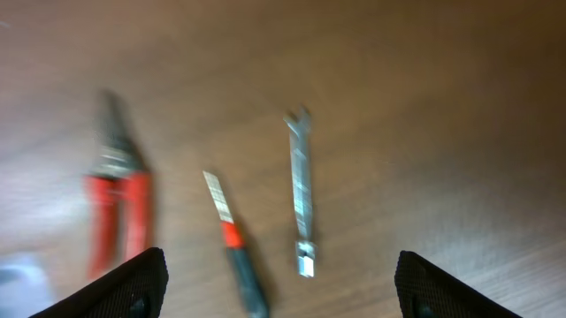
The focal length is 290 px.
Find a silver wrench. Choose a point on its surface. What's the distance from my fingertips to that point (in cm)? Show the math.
Where the fingertips would meet: pixel (279, 263), depth: about 9.5 cm
Silver wrench: pixel (301, 201), depth: about 26.6 cm
Ahead = object depth - fingertip depth = 26.6 - 9.5 = 17.1 cm
Right of the fingertips: about 1.9 cm
Down from the fingertips: about 0.6 cm
Total distance = sqrt(ahead^2 + right^2 + down^2) = sqrt(17.1^2 + 1.9^2 + 0.6^2) = 17.2 cm
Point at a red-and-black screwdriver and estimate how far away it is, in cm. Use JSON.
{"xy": [235, 249], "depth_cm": 25.5}
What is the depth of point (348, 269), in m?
0.268
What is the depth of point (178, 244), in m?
0.269
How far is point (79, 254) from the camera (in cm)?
27.0
